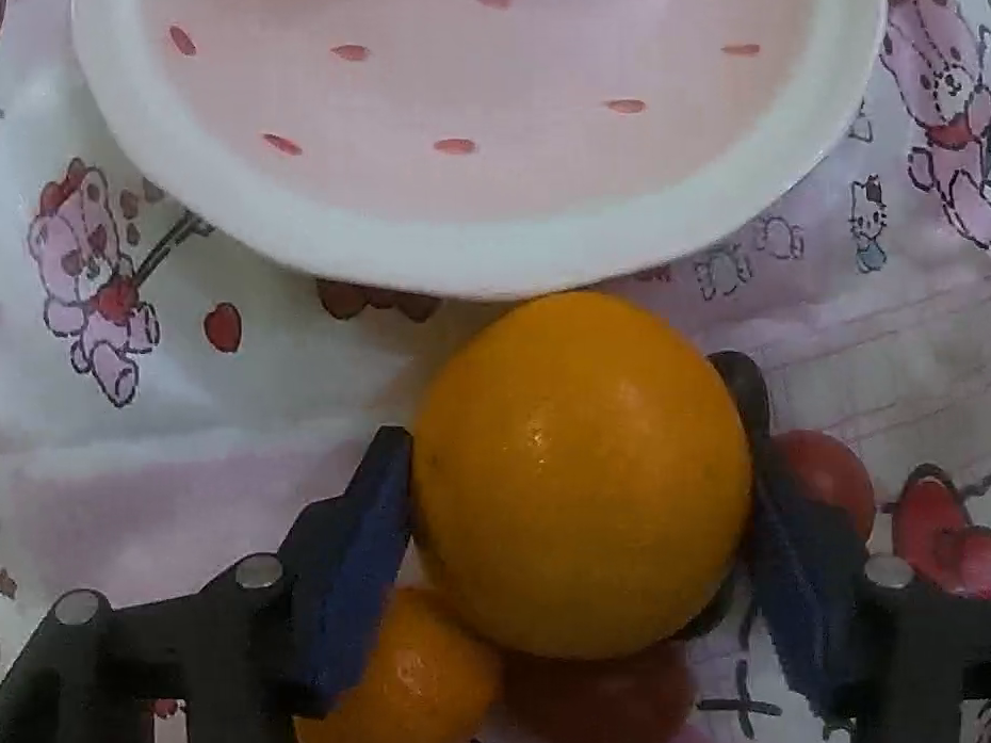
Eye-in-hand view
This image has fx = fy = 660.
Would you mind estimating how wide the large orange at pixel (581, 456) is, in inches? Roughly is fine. 2in
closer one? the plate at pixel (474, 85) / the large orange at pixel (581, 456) The large orange
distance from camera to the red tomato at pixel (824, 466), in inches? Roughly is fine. 5in
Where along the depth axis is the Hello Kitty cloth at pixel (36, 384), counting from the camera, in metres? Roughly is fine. 0.11m
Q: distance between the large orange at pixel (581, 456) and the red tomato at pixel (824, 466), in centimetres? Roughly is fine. 6cm
